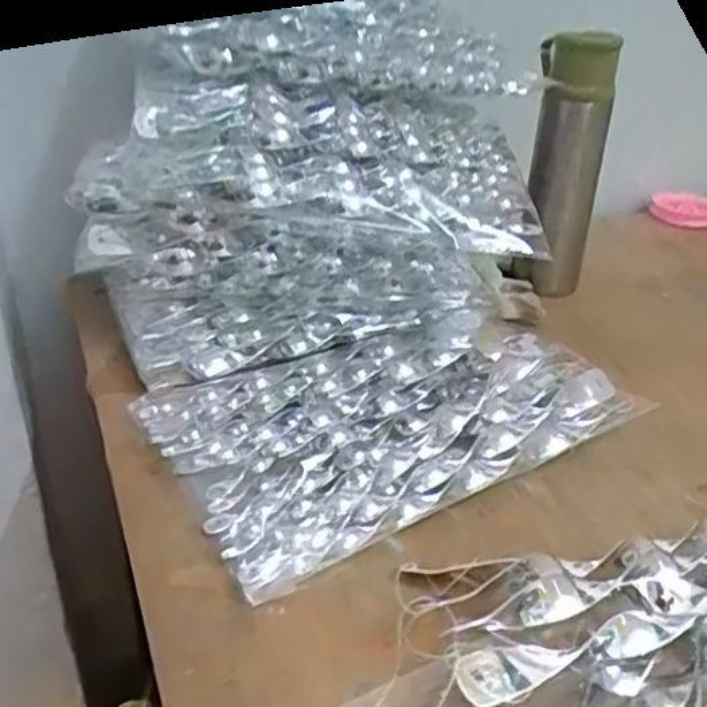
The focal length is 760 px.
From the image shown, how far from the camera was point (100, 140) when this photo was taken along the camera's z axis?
0.56 metres

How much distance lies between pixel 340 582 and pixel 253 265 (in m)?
0.29

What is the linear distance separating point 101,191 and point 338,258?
0.19m

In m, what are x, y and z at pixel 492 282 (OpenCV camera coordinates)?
(0.131, -0.066, 0.714)

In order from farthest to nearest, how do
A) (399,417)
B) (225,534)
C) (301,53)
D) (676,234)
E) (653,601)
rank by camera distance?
(676,234)
(301,53)
(399,417)
(225,534)
(653,601)

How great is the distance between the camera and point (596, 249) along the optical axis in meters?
0.85

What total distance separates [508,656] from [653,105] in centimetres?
154.0

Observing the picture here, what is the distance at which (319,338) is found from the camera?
0.62 metres

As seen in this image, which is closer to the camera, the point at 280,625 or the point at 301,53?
the point at 280,625

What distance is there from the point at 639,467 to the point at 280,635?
0.28 metres

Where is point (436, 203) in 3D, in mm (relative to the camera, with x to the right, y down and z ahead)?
(63, -114, 575)

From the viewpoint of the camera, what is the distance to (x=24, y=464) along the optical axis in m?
0.69

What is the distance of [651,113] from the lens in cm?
162.9

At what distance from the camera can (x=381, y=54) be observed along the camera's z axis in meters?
0.59

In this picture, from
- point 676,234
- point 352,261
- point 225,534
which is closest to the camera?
point 225,534

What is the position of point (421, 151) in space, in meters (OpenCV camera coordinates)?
(0.053, -0.159, 0.595)

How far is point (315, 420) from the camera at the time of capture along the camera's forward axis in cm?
50.1

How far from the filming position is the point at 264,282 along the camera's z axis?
637mm

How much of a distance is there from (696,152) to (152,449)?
5.369 feet

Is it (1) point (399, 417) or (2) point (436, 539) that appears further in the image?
(1) point (399, 417)

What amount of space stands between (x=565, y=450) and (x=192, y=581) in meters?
0.25

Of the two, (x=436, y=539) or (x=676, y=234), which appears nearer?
(x=436, y=539)

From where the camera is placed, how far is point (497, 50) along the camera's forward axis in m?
0.67
